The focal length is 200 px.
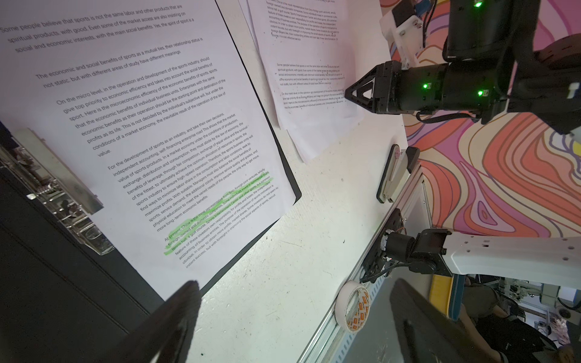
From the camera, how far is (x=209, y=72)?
0.238 metres

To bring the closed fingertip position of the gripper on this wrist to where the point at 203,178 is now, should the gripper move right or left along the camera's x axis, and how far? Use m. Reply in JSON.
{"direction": "left", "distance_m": 0.103}

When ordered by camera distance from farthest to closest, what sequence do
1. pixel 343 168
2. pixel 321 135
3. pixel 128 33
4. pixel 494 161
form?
pixel 494 161 > pixel 343 168 > pixel 321 135 > pixel 128 33

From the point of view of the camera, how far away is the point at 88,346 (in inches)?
7.22

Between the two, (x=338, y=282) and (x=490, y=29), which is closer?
(x=490, y=29)

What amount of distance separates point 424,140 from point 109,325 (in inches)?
30.22

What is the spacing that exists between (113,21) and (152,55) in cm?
3.4

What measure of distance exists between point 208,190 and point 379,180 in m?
0.413

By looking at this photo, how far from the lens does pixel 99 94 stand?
18.0 cm

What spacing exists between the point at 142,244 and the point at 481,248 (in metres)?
0.507

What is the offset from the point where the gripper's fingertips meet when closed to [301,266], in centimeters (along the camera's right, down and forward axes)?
(1.7, 9.1, 25.8)

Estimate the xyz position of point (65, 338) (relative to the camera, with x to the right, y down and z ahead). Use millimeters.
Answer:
(-194, 128, 174)

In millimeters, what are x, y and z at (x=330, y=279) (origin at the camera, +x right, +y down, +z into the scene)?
(77, 187, 404)

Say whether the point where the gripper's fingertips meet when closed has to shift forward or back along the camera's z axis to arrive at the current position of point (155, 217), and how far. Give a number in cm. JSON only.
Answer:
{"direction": "forward", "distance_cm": 11.6}

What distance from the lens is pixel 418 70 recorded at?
28.3 centimetres

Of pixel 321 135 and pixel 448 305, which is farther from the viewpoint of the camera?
pixel 448 305

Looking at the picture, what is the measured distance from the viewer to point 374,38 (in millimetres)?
461

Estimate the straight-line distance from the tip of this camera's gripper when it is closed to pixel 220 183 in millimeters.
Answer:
187

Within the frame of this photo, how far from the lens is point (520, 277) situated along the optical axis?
12.82 inches

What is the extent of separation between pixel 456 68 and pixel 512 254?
292 mm

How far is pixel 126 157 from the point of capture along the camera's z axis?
194 millimetres

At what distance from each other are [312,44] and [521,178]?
2.019 feet

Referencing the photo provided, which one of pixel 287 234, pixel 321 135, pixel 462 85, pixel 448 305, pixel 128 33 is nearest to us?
pixel 128 33

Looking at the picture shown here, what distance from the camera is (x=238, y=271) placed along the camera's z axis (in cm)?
27.6

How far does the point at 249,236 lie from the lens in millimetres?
281

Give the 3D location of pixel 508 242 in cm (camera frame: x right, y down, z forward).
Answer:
(35.8, 9.9, 33.5)
